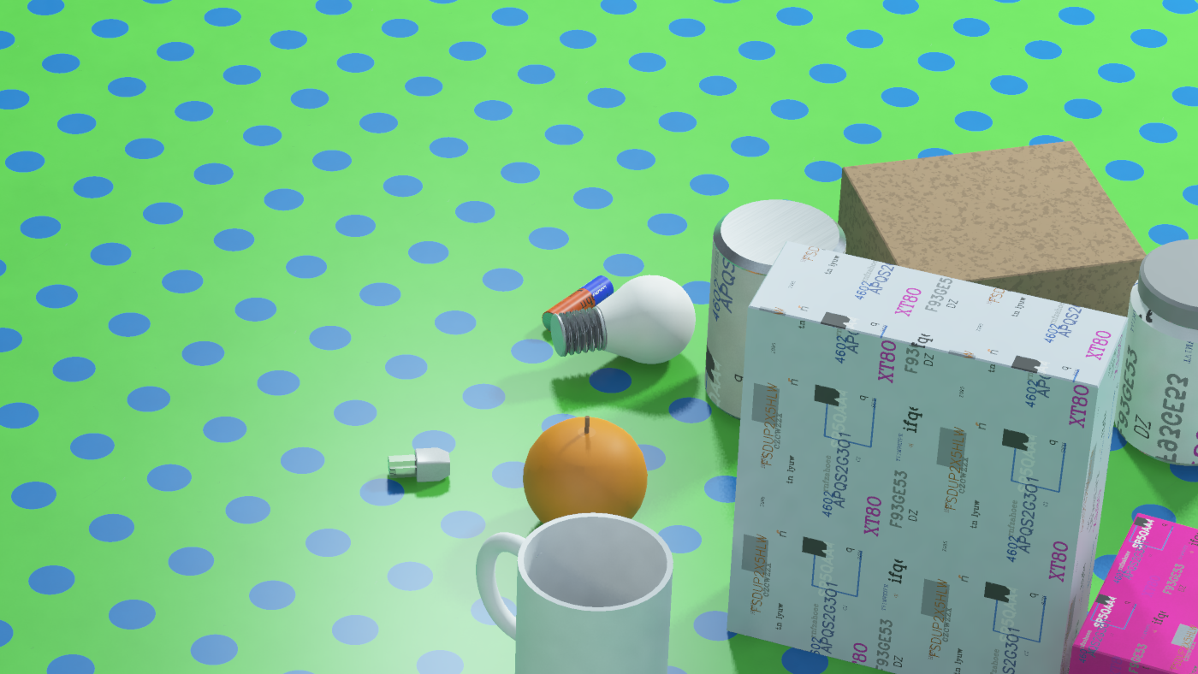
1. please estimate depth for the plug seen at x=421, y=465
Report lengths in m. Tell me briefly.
Roughly 2.02 m from the viewpoint.
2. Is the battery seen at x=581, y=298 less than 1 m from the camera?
No
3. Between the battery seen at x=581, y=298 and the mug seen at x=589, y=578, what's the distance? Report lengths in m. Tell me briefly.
roughly 0.31 m
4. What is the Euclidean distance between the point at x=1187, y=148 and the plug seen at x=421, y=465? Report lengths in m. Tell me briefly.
Just about 0.60 m.
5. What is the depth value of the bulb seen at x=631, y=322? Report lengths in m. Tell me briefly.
About 2.09 m.
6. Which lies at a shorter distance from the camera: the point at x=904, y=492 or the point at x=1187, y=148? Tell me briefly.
The closer one is the point at x=904, y=492.
